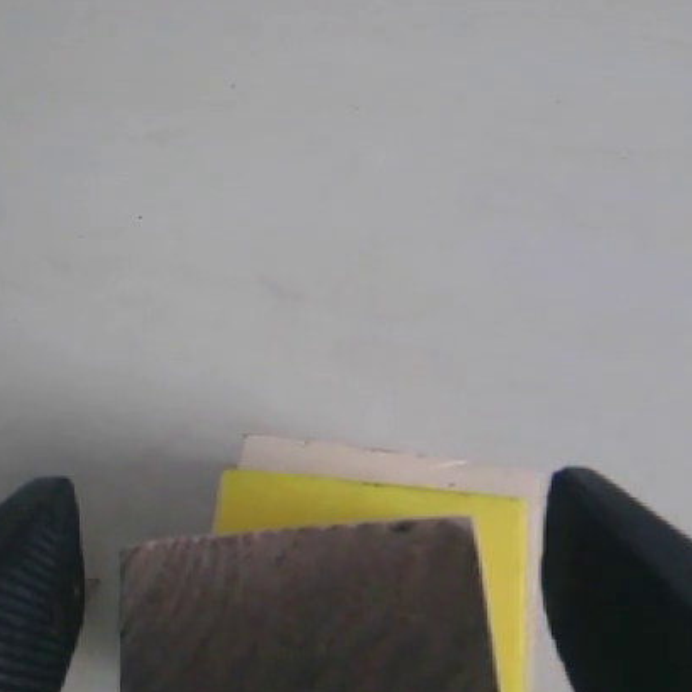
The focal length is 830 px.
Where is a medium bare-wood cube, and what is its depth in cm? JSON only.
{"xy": [313, 631], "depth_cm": 10.8}
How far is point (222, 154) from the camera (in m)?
0.35
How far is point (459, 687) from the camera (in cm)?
10.4
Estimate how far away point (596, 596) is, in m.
0.10
